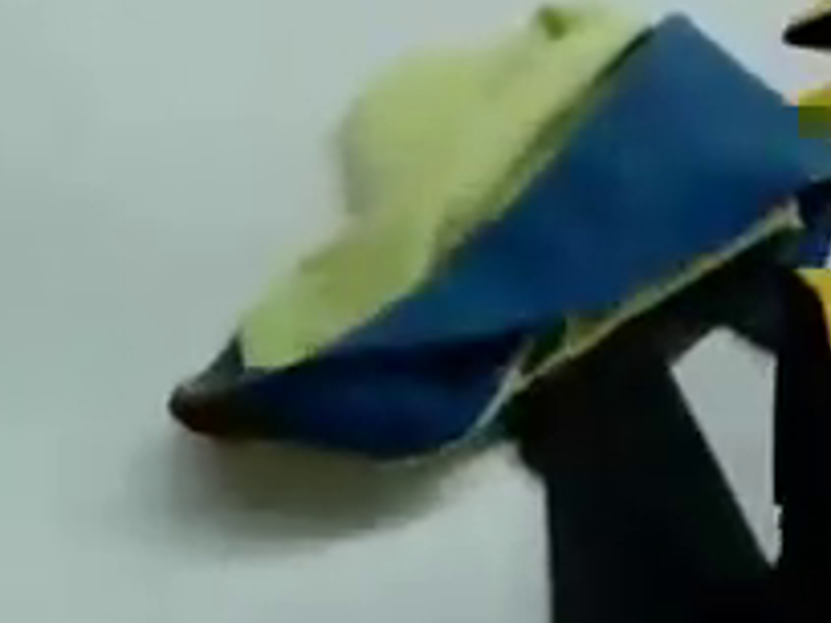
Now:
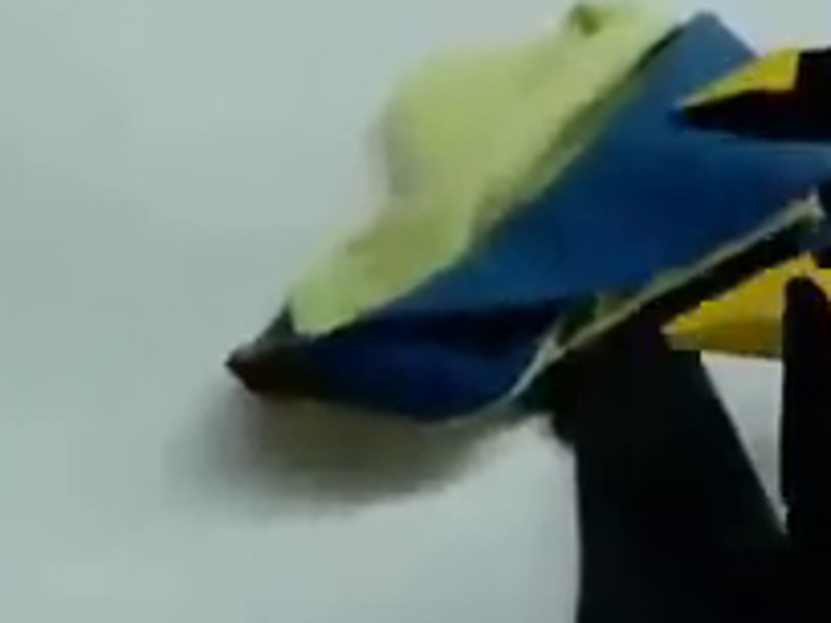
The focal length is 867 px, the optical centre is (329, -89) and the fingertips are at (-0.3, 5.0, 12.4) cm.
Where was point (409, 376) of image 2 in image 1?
[366, 413]
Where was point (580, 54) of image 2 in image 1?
[548, 58]
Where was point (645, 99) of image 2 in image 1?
[614, 107]
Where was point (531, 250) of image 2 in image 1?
[496, 271]
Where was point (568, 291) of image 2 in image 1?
[535, 314]
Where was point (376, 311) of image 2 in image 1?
[332, 344]
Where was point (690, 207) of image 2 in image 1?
[664, 219]
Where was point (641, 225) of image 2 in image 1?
[612, 241]
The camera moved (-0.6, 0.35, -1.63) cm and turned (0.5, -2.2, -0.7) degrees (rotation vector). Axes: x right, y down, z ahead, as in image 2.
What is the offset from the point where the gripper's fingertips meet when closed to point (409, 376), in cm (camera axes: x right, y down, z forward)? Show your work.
Match in image 1: (366, 413)
Lens distortion: too large to triangulate
Depth ≈ 19.0 cm
Right of the camera ≈ 1.9 cm
Down from the camera ≈ 11.4 cm
Offset = (right, down, depth) − fingertips = (1.9, 11.4, 19.0) − (-0.3, 5.0, 12.4) = (2.2, 6.4, 6.6) cm
Would the fingertips close on that exact spot? no
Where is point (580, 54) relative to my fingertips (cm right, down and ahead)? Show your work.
Match in image 1: (548, 58)
Lens distortion: too large to triangulate
Depth ≈ 33.1 cm
Right of the camera ≈ 10.0 cm
Down from the camera ≈ 5.7 cm
Offset = (right, down, depth) − fingertips = (10.0, 5.7, 33.1) − (-0.3, 5.0, 12.4) = (10.3, 0.7, 20.7) cm
Would the fingertips close on that exact spot? no
